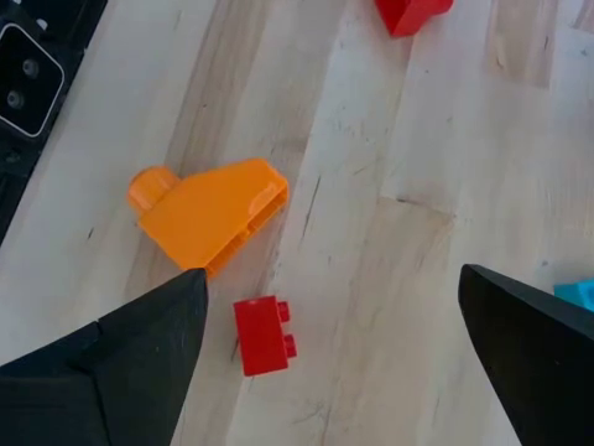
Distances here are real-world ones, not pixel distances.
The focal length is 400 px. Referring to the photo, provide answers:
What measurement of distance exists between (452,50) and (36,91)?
9.32 inches

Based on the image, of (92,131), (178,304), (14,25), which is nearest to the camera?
(178,304)

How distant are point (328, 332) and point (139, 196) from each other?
0.116 meters

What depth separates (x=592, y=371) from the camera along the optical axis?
64 millimetres

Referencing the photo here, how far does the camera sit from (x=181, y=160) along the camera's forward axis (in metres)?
0.227

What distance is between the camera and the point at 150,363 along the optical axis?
0.074 metres

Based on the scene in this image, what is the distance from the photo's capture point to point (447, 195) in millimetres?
226

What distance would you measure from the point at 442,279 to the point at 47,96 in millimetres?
232

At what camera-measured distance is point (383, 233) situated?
0.721 feet

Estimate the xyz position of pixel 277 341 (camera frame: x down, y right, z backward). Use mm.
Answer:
(52, -8, -176)

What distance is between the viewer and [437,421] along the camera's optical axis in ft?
0.653

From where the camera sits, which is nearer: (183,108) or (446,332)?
(446,332)

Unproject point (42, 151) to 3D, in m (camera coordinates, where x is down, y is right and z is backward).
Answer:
(-0.040, -0.142, -0.226)

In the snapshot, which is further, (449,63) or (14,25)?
(449,63)

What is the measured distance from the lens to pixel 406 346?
0.678ft

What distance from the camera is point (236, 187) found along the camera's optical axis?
190mm

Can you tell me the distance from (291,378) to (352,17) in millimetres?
215

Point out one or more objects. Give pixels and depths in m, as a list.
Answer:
- small red block [264,335]: 0.177 m
- orange block [208,211]: 0.187 m
